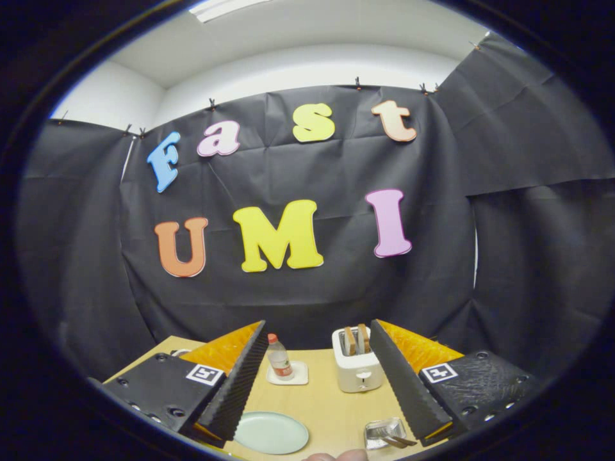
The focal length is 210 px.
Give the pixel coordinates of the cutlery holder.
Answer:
(385, 433)

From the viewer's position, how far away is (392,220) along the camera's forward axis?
2.595ft

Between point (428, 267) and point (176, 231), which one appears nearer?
point (428, 267)

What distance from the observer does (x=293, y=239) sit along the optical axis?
2.713 feet

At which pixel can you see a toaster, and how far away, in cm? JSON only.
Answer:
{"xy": [357, 368], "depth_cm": 36.6}

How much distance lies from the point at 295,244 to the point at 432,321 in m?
0.757

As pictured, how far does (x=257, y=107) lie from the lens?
882mm

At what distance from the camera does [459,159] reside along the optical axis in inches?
28.36

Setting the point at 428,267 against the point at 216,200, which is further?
the point at 216,200

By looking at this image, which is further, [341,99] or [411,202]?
[341,99]

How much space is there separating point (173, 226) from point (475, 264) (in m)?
1.435

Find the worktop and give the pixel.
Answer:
(321, 403)

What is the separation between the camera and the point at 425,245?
2.540ft

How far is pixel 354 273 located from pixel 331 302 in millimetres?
169

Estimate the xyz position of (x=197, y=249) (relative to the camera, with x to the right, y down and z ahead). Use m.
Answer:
(-0.502, 0.095, 0.843)

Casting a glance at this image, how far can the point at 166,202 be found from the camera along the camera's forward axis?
87.0 centimetres

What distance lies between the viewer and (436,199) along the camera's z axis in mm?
763

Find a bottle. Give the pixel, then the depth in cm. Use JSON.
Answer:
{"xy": [278, 357], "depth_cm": 46.6}

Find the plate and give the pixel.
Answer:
[271, 433]

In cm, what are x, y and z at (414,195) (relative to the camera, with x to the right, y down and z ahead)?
(44.5, -17.1, 77.5)

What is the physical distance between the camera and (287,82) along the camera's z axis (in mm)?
889

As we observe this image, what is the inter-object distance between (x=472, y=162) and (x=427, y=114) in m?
0.374
